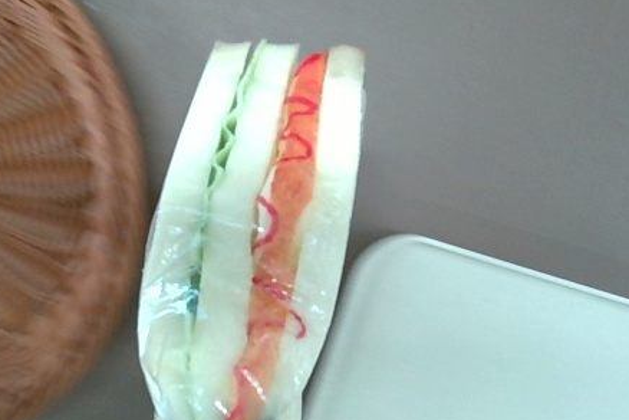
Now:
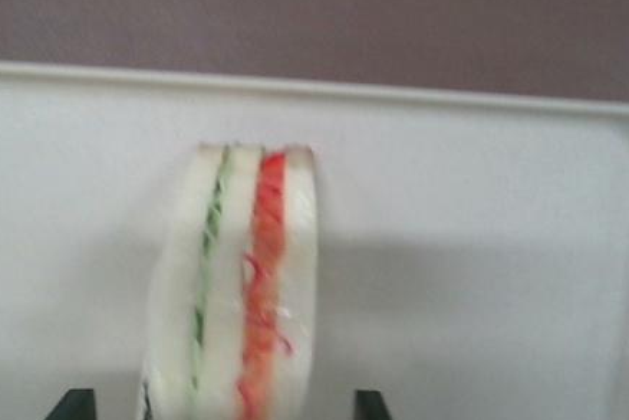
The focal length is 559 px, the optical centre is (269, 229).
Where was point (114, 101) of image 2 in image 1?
[583, 297]
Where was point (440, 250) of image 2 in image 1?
out of view
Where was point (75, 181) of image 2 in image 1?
[541, 340]
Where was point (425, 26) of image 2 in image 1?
out of view
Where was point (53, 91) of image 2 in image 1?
[548, 282]
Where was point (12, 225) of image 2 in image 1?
[491, 357]
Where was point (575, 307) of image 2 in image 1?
out of view
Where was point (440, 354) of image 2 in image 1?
out of view
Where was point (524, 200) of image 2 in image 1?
out of view
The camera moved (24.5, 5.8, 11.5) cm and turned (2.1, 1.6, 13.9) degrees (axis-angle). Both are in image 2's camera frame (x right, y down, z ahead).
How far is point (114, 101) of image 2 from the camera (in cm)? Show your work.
Same point in image 1: (583, 297)
Lens distortion: small
With the camera's turn undone = (583, 297) rotated by (-2.1, -1.6, -13.9) degrees = (573, 242)
Disparity in x = 573 - 114 = 459 px
Pixels from centre = 573 - 269 = 304 px
Depth = (focal length * move right - pixels from centre * move ahead) / disparity = (559 * 24.5 - 304 * 11.5) / 459 = (13695.5 - 3496) / 459 = 10199.5 / 459 = 22.2 cm
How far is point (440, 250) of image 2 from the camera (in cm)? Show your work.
Same point in image 1: out of view, so can't triangulate
Depth ≈ 23.4 cm
